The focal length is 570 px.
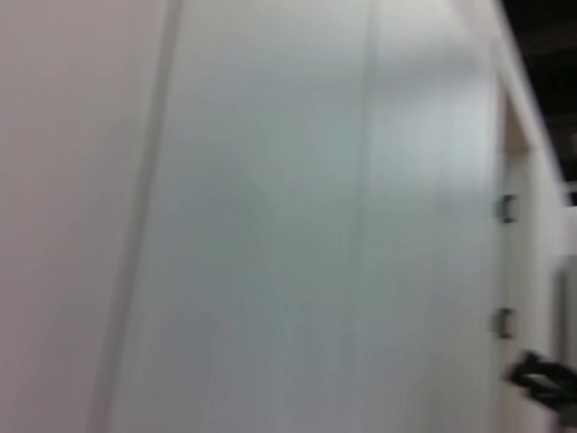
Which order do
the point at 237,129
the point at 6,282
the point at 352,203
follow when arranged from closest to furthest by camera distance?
the point at 6,282, the point at 237,129, the point at 352,203

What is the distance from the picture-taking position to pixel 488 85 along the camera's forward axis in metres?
1.153

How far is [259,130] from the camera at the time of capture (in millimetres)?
485

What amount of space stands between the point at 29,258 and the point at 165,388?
0.133 meters

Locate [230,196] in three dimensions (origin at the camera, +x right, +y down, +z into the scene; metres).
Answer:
(-0.046, -0.016, 0.450)

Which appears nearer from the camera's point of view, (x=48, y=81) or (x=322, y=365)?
(x=48, y=81)

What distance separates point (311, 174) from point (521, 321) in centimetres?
104.6

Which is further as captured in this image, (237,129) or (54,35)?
(237,129)

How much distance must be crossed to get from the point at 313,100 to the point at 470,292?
0.596 meters

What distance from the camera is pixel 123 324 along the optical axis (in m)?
0.358

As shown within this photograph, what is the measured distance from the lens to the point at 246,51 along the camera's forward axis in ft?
1.550

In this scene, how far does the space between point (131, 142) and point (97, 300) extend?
0.101 metres

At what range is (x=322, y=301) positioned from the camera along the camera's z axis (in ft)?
1.867

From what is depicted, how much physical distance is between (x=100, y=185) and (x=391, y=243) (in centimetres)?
45.0

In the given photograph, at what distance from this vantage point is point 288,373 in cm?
51.2

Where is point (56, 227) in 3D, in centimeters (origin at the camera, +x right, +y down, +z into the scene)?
(-13.0, 0.6, 32.2)

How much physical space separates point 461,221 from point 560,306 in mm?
979

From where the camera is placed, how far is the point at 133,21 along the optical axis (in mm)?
374

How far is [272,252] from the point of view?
49.5 cm

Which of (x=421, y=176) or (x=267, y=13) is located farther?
(x=421, y=176)

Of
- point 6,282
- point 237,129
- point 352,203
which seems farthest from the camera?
point 352,203

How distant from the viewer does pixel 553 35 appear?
3.712 metres

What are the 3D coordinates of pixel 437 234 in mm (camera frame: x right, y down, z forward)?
(227, 27, 875)
